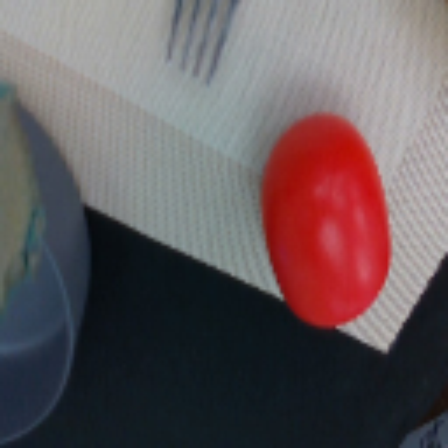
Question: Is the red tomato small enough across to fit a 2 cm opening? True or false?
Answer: False.

